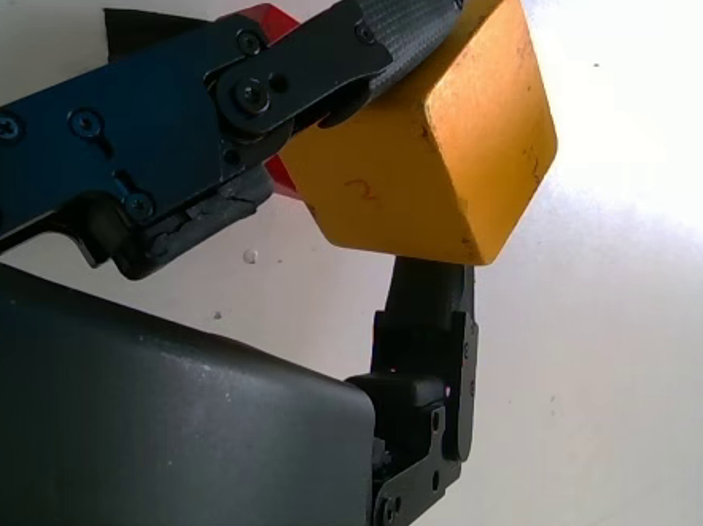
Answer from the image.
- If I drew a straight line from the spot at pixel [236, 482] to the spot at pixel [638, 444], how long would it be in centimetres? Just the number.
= 41.3
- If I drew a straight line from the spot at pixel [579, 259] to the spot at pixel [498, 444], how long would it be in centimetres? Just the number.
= 11.1
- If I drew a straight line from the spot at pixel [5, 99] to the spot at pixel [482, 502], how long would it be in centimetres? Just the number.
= 30.9
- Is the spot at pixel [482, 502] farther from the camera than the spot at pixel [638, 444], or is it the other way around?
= spot at pixel [638, 444]
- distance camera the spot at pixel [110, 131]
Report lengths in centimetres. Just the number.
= 7.9
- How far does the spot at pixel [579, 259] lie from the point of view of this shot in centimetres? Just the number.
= 34.9
